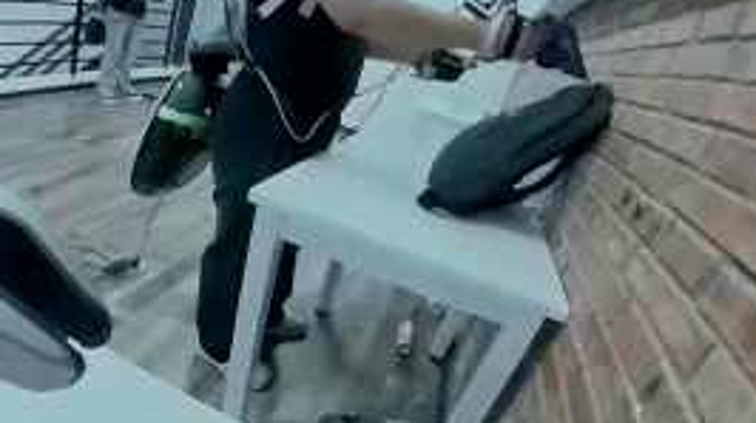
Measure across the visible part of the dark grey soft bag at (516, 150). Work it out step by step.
True size ≈ 17.5 cm
Opposite edges: (501, 113), (532, 190)
Size in pixels = √((532 - 501)² + (190 - 113)²) = 83 px
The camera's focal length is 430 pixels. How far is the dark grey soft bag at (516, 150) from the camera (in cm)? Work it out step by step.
Distance = focal length · true size / size in pixels = 430 · 17.5 / 83 = 90.7 cm
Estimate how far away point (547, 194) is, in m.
1.036
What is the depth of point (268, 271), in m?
0.804
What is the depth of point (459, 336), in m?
1.513
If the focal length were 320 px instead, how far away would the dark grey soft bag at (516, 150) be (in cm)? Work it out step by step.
Distance = focal length · true size / size in pixels = 320 · 17.5 / 83 = 67.5 cm
